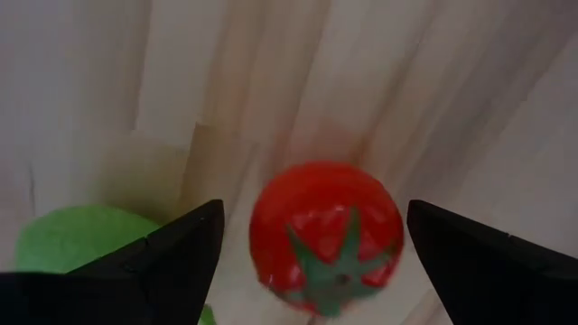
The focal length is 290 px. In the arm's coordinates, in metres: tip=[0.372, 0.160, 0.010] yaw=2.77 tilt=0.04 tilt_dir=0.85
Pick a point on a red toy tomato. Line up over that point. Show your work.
Red toy tomato: pixel (325, 235)
Where the gripper would land: (317, 216)
Offset right in the image: about 0.000 m
Offset up in the image: about 0.008 m (as if seen from straight overhead; perspective puts the point's pixel below the landing spot)
Image right, in the arm's axes = (cos(yaw), sin(yaw)) = (cos(2.77), sin(2.77)) = (-0.932, 0.363)
Image up, in the arm's axes = (-sin(yaw), cos(yaw)) = (-0.363, -0.932)
Move = offset right * image right + offset up * image up = 0.000 * (-0.932, 0.363) + 0.008 * (-0.363, -0.932) = (-0.003, -0.007) m
Goal = tip + move = (0.372, 0.160) + (-0.003, -0.007) = (0.369, 0.153) m
Distance to move = sqrt((-0.003)^2 + (-0.007)^2) = 0.008 m
Already lined up (within 0.02 m)? 0.008 < 0.02, so yes
